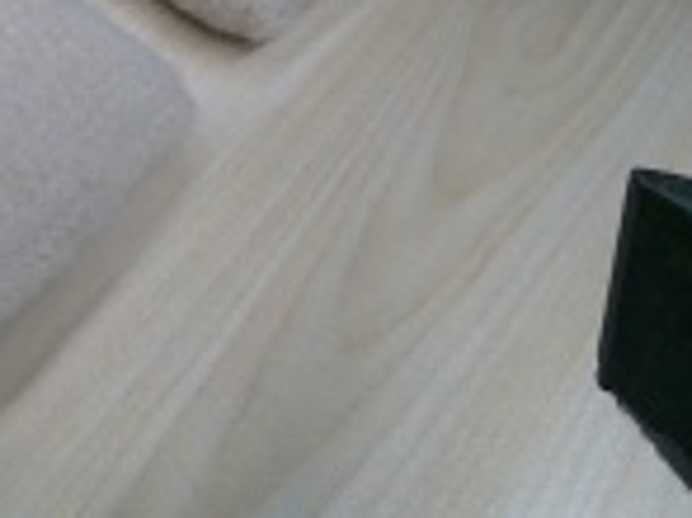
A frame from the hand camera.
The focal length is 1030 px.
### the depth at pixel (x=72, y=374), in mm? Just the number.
160

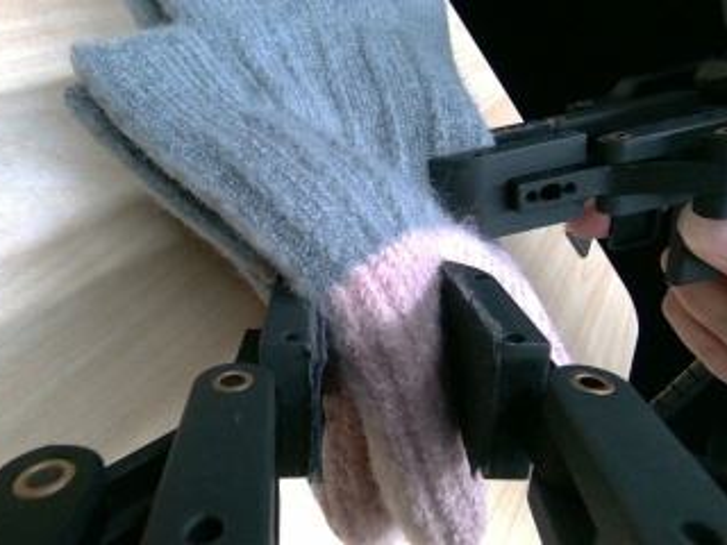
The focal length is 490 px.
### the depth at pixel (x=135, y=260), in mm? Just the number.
131

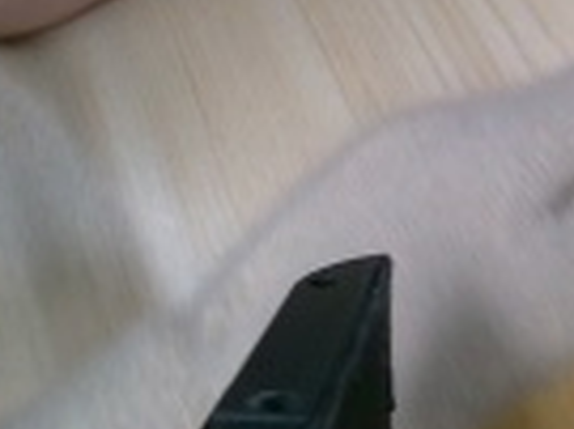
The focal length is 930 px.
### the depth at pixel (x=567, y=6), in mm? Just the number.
169

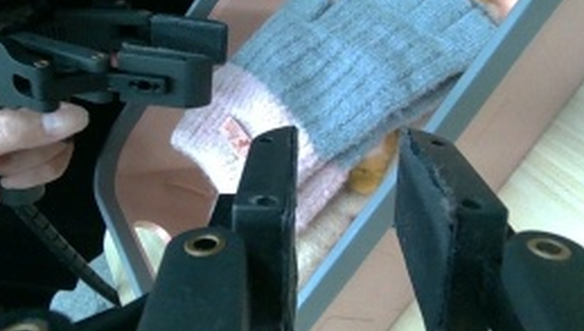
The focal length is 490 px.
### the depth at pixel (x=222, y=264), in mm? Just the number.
67

